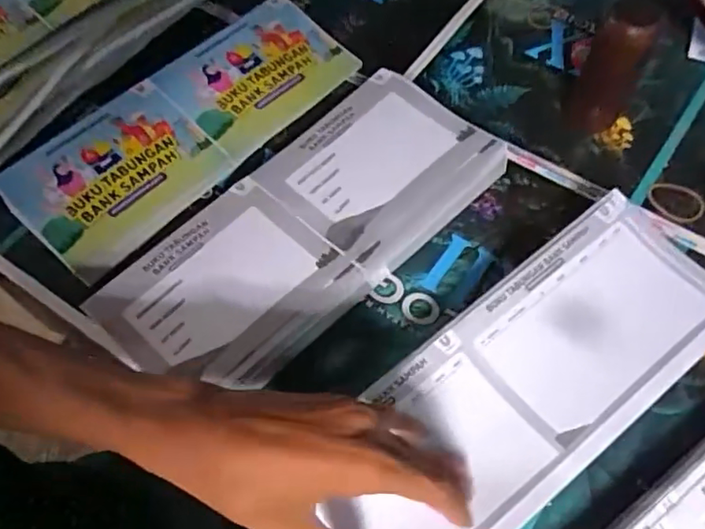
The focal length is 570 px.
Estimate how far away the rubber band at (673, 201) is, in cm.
45.4
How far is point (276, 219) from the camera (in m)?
0.408
